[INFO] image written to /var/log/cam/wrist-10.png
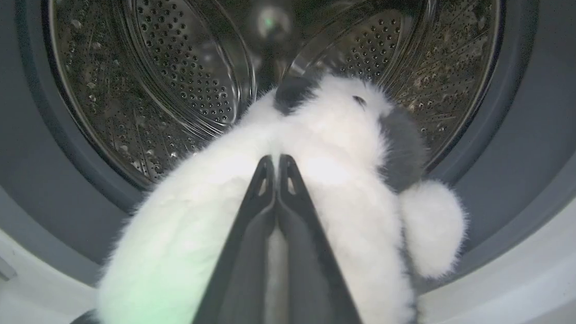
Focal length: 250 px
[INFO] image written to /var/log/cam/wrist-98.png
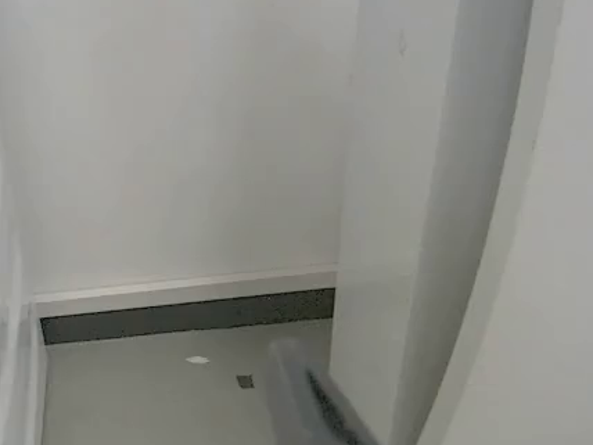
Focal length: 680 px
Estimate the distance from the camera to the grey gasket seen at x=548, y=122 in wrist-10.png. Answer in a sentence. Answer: From the lens, the grey gasket seen at x=548, y=122 in wrist-10.png is about 13.1 centimetres away.
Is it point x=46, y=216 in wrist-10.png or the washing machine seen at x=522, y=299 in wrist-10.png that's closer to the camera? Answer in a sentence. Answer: Of the washing machine seen at x=522, y=299 in wrist-10.png and point x=46, y=216 in wrist-10.png, the one nearer the lens is point x=46, y=216 in wrist-10.png.
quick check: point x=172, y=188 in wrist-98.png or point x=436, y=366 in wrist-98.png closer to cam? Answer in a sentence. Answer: Of point x=172, y=188 in wrist-98.png and point x=436, y=366 in wrist-98.png, the shallower in depth is point x=436, y=366 in wrist-98.png.
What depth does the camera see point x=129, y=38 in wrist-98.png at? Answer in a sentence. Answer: From where the picture was taken, point x=129, y=38 in wrist-98.png is about 64.7 centimetres away.
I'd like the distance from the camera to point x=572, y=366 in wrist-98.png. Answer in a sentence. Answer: Relative to the camera, point x=572, y=366 in wrist-98.png sits at a depth of 45.5 centimetres.
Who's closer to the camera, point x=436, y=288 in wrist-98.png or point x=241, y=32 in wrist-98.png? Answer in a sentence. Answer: For point x=436, y=288 in wrist-98.png versus point x=241, y=32 in wrist-98.png, closer to the camera is point x=436, y=288 in wrist-98.png.
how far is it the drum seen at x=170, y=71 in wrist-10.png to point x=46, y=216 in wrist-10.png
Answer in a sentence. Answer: The vector from the drum seen at x=170, y=71 in wrist-10.png to point x=46, y=216 in wrist-10.png has a length of 36.1 centimetres.
